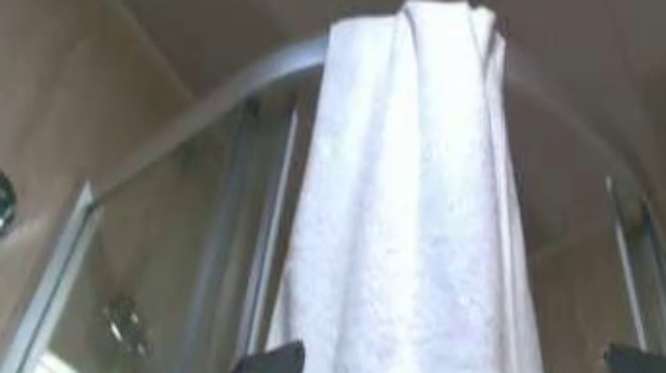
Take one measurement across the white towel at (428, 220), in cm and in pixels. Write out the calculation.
Real span ≈ 24.6 cm
Edge pixels: (291, 237), (516, 210)
Apparent span = √((516 − 291)² + (237 − 210)²) = 227 px
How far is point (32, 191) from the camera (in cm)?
103.4
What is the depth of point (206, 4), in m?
1.305
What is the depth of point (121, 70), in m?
1.276
